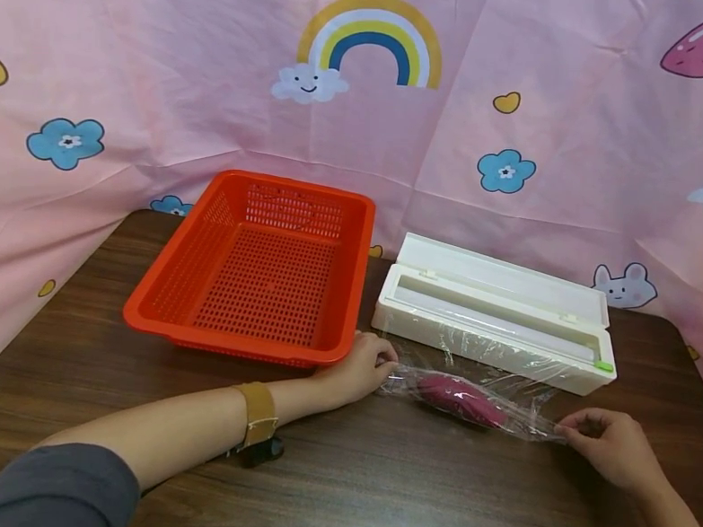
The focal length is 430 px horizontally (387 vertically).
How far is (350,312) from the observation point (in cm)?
55.4

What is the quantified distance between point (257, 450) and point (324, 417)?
0.329 feet

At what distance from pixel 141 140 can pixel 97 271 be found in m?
0.235

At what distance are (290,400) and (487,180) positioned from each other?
436 mm

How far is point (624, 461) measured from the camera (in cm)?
48.2

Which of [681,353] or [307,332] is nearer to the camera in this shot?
[307,332]

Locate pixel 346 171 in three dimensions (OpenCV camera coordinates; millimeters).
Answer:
(-8, -167, 696)

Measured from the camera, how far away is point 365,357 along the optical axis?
21.04 inches

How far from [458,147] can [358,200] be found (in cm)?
19.8

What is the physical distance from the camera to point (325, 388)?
49.4 cm

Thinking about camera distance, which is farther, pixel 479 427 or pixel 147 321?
pixel 479 427

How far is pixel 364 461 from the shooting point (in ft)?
1.749

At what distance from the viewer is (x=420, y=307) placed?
61.5cm

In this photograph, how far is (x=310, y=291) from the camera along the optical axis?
0.700 meters

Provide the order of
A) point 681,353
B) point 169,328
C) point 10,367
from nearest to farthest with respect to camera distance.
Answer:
1. point 169,328
2. point 10,367
3. point 681,353

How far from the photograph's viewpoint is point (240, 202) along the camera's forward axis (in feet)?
2.473

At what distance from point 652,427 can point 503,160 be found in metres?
0.520

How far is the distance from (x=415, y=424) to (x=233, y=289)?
1.118 feet

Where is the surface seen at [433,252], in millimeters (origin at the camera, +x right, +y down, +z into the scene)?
(131, -19, 682)

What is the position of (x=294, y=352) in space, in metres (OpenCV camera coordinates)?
(-0.065, 0.113, 0.505)

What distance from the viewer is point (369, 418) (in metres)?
0.570

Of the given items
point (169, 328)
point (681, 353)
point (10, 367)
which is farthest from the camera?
point (681, 353)

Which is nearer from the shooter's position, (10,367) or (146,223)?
(10,367)
